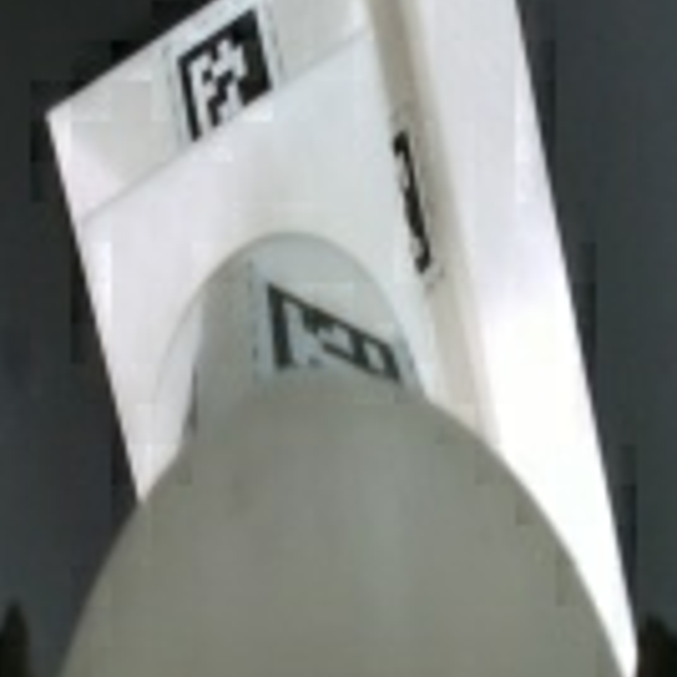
From where the picture was taken, the rail seen at <467, 22> is about 17.5 cm away.
From where the picture was taken, the spot at <517, 53> is about 17.7 cm away.
From where the picture was taken, the spot at <522, 138> is about 17.9 cm away.
From where the picture was taken, the spot at <179, 255> is about 14.4 cm away.
From where the picture was taken, the spot at <467, 411> is about 20.1 cm away.
